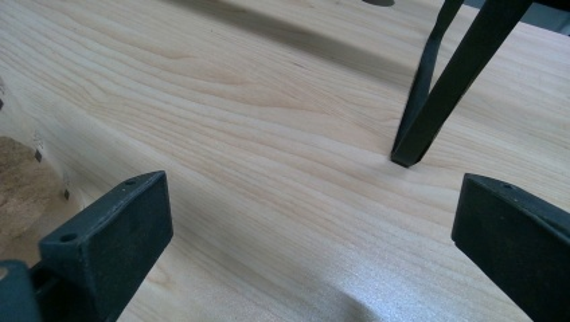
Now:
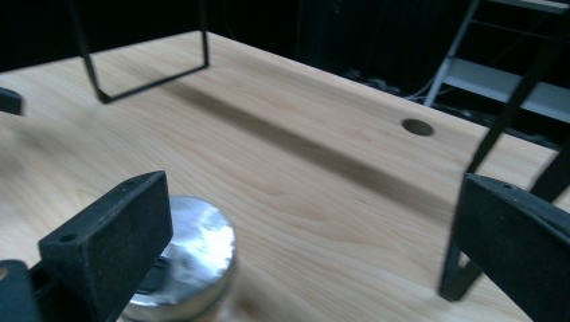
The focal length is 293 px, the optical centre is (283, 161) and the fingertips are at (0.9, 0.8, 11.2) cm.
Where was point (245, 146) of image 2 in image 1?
[141, 8]
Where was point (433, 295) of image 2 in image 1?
[384, 161]
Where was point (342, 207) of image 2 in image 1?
[269, 71]
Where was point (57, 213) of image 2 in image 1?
out of view
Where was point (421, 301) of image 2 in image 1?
[368, 168]
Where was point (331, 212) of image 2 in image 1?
[253, 76]
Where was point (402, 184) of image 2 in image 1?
[352, 49]
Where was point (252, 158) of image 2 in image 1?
[148, 20]
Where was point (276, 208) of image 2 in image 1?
[174, 72]
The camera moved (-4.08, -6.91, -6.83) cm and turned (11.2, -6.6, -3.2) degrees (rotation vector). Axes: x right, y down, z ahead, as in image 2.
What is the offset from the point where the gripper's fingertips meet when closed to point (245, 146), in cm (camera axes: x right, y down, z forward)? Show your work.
Same point in image 1: (141, 8)
Lens distortion: small
With the camera's turn undone = (141, 8) rotated by (-11.2, 6.6, 3.2) degrees = (196, 74)
Disparity in y = 74 - 146 = -72 px
Pixels from centre = 74 - 161 = -87 px
Depth = (focal length * move down - pixels from centre * move ahead) / disparity = (293 * (-6.91) - (-87) * (-6.83)) / (-72) = (-2024.63 - 594.21) / (-72) = -2618.84 / (-72) = 36.4 cm
Right of the camera = (x - centre x) * depth / focal length = (245 - 283) * 36.4 / 293 = -4.7 cm
Down from the camera = (y - centre y) * depth / focal length = (146 - 161) * 36.4 / 293 = -1.9 cm
From the fingertips = (right, down, depth) - fingertips = (-4.7, -1.9, 36.4) - (0.9, 0.8, 11.2) = (-5.6, -2.7, 25.2) cm
If I closed now, would that point be between the fingertips? no
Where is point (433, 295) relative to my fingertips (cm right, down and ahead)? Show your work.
Same point in image 1: (384, 161)
Lens distortion: small
With the camera's turn undone = (384, 161) rotated by (-11.2, 6.6, 3.2) degrees = (424, 228)
Disparity in y = 228 - 295 = -67 px
Pixels from centre = 228 - 161 = 67 px
Depth = (focal length * move down - pixels from centre * move ahead) / disparity = (293 * (-6.91) - 67 * (-6.83)) / (-67) = (-2024.63 - (-457.61)) / (-67) = -1567.02 / (-67) = 23.4 cm
Right of the camera ~ 12.2 cm
Down from the camera ~ 10.8 cm
From the fingertips = (right, down, depth) - fingertips = (12.2, 10.8, 23.4) - (0.9, 0.8, 11.2) = (11.3, 10.0, 12.2) cm
If I closed now, would that point be between the fingertips? no
